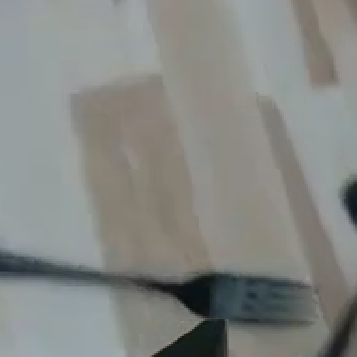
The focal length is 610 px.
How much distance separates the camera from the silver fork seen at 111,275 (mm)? ~283 millimeters.
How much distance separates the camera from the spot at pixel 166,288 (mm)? ~279 millimeters.
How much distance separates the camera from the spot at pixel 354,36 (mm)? ~319 millimeters.
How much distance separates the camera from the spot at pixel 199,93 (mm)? ~312 millimeters.
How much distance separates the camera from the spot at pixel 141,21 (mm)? ~328 millimeters.
